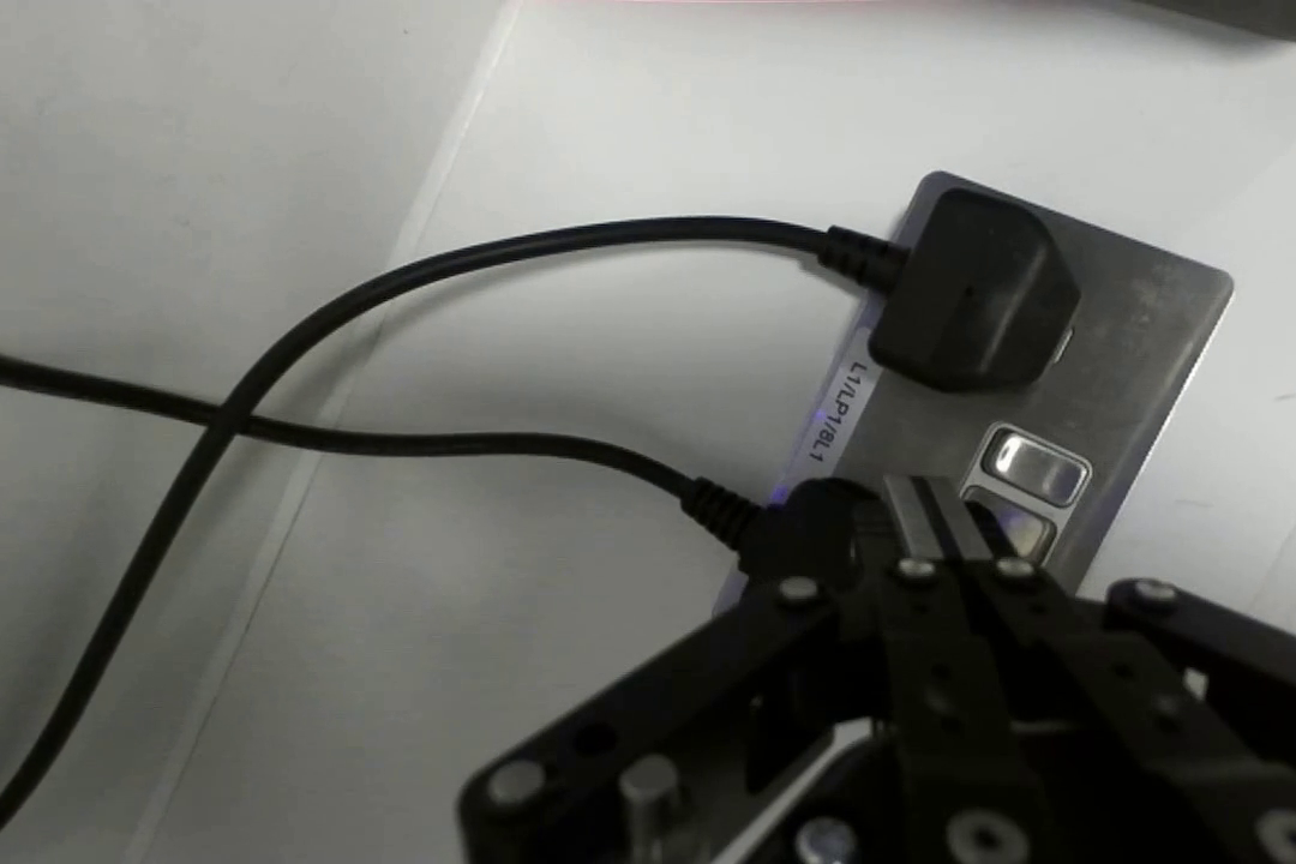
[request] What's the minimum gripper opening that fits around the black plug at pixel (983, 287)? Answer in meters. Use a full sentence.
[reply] The true width of the black plug at pixel (983, 287) is 0.043m.
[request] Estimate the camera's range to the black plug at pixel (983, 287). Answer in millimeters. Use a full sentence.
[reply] The distance from the camera to the black plug at pixel (983, 287) is 200mm.
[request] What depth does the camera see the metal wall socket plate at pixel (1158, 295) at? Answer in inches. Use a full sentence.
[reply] The depth of the metal wall socket plate at pixel (1158, 295) is 8.3in.
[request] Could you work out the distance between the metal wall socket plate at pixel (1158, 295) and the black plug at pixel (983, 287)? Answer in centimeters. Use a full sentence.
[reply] As the crow flies, the metal wall socket plate at pixel (1158, 295) to the black plug at pixel (983, 287) is 4.9cm.
